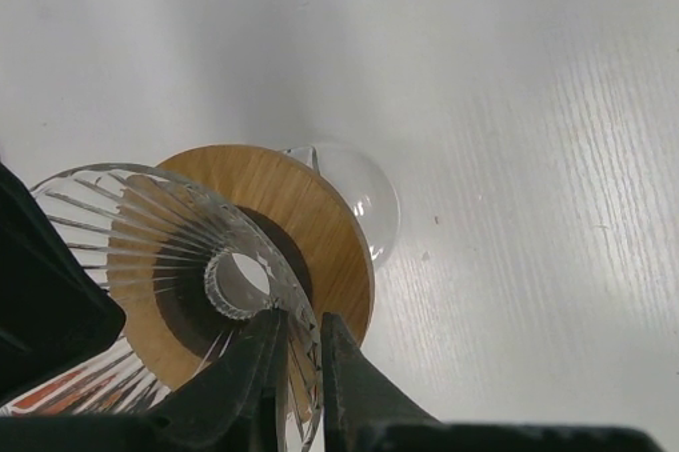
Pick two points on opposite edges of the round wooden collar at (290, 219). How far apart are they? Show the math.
Real size ≈ 7.2 cm
Endpoints: (212, 145), (372, 298)
Apparent size = √((372 - 212)² + (298 - 145)²) = 221 px
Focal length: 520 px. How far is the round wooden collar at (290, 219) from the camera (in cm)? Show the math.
Depth = focal length × real size / apparent size = 520 × 7.2 / 221 = 16.9 cm
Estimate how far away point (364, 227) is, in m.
0.311
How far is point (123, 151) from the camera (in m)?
0.338
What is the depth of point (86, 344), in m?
0.142
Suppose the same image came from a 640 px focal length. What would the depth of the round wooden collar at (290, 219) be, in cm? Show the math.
Depth = focal length × real size / apparent size = 640 × 7.2 / 221 = 20.9 cm
